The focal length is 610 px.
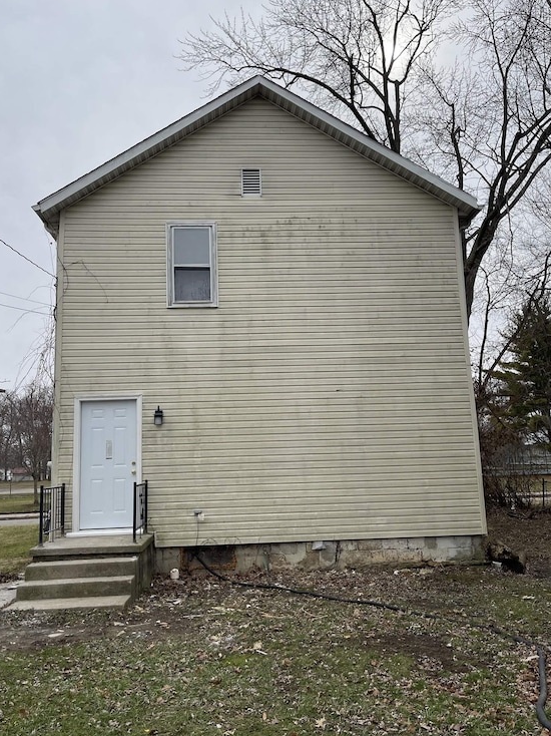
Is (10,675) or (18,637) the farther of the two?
(18,637)

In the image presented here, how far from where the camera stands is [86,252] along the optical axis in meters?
9.44

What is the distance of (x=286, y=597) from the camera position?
7.88 m

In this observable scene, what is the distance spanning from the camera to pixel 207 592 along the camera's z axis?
825 cm

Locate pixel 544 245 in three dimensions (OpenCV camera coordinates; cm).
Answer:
(759, -347, 1726)

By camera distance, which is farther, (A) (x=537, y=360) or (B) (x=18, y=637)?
(A) (x=537, y=360)

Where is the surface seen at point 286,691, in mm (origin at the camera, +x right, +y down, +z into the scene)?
(80, 2517, 4850)

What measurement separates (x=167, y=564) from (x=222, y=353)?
3.23 m

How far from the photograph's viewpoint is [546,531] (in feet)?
43.3

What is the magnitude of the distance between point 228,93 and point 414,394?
5640 millimetres

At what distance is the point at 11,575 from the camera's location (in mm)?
9762

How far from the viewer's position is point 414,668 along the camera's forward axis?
527cm

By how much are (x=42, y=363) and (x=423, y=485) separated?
630 centimetres

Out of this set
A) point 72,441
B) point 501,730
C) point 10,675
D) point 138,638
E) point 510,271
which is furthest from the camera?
point 510,271

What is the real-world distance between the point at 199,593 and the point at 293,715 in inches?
156

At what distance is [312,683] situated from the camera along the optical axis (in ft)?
16.4

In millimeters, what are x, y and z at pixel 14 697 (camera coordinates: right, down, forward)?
(-2005, 2524, 4731)

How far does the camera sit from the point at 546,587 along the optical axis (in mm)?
8174

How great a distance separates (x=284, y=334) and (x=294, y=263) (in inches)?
46.2

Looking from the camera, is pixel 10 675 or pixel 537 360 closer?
pixel 10 675

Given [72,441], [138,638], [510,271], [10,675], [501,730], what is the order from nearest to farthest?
[501,730] → [10,675] → [138,638] → [72,441] → [510,271]

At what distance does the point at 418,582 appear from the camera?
855 centimetres

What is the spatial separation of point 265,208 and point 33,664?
23.4ft
